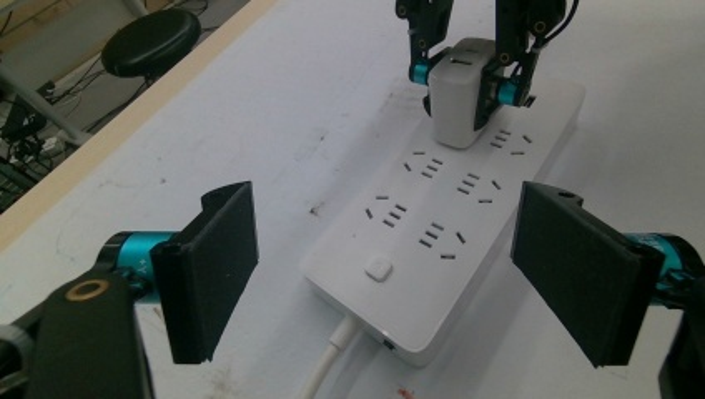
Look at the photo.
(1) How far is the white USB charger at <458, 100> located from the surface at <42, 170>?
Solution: 73.4 inches
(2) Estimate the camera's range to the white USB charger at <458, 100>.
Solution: 8.2 inches
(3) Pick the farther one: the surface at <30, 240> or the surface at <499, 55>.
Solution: the surface at <30, 240>
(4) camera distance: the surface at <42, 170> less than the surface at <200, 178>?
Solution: no
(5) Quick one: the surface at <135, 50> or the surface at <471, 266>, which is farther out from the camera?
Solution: the surface at <135, 50>
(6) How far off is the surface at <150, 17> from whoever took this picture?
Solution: 46.6 inches
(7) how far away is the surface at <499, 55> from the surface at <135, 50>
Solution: 46.6 inches
